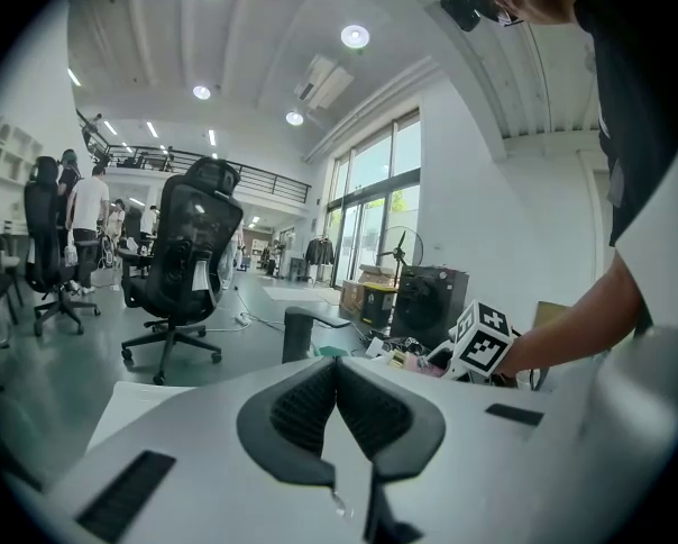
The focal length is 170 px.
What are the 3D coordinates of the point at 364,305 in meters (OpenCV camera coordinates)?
(0.375, 0.491, 2.476)

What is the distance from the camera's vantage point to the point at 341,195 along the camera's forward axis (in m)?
5.306

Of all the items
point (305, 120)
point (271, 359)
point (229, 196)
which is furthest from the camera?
point (305, 120)

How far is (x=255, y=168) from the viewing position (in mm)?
5079

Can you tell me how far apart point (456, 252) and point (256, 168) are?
6.400 m

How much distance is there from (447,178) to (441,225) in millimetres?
770

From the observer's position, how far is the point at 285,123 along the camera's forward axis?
495.7cm

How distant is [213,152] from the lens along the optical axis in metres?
4.274

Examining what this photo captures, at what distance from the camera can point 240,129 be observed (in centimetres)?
441.0

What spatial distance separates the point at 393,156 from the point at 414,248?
8.213 feet

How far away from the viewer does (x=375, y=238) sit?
3.962 m

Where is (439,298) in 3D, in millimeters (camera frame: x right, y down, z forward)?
(987, 257, 1526)

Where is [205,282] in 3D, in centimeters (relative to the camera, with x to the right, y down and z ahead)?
(-71.6, 5.6, 77.6)

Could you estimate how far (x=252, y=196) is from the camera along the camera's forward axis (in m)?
5.120

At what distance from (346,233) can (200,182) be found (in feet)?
14.654

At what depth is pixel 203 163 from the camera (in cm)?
61.5

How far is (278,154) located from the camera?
5.434 metres

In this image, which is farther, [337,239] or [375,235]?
[337,239]

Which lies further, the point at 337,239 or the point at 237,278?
the point at 337,239

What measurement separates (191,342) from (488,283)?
2.954 meters

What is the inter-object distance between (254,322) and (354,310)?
1594 millimetres

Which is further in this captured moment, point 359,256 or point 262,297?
point 359,256

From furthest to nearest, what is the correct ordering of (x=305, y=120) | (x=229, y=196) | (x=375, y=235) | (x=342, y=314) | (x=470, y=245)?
(x=305, y=120) → (x=375, y=235) → (x=342, y=314) → (x=470, y=245) → (x=229, y=196)
